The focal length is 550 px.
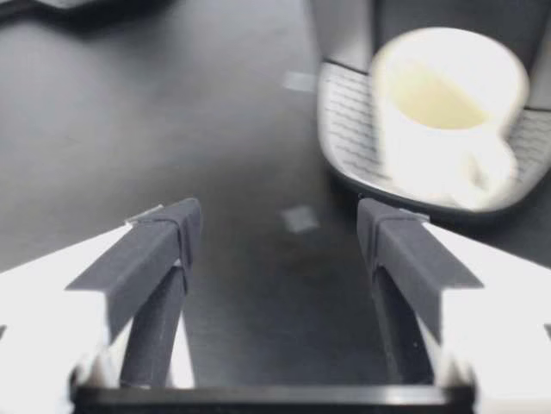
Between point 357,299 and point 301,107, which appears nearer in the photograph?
point 357,299

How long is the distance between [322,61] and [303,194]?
11.1 centimetres

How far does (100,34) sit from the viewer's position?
0.546 metres

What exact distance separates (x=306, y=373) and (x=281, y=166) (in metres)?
0.166

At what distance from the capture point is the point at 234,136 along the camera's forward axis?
0.461 meters

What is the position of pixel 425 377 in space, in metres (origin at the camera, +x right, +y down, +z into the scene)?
(0.026, 0.028, 0.094)

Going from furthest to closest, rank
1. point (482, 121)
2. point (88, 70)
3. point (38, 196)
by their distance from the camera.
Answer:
point (88, 70) → point (38, 196) → point (482, 121)

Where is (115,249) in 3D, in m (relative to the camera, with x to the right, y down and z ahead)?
(-0.025, 0.006, 0.087)

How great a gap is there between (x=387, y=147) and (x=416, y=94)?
4.6 centimetres

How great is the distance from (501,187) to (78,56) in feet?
1.352

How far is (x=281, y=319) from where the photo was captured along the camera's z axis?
0.377m

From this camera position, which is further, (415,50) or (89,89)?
(89,89)

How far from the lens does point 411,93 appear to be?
365 mm

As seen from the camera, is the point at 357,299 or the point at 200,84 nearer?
the point at 357,299

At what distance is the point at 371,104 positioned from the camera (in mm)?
412

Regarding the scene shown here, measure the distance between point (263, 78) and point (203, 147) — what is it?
0.089 m

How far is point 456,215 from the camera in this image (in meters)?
0.369

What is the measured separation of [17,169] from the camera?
1.536ft

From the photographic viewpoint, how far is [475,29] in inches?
14.09

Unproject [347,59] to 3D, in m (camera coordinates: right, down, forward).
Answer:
(0.058, -0.122, 0.428)

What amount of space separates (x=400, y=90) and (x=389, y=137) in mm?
39

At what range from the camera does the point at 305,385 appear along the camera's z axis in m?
0.353

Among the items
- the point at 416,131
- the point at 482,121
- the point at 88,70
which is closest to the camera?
the point at 416,131
